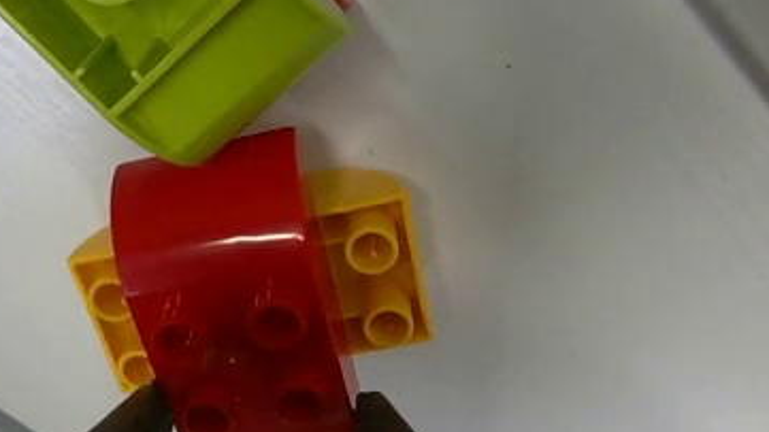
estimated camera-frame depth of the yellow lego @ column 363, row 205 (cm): 14
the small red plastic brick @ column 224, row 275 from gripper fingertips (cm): 3
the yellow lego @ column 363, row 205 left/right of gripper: right
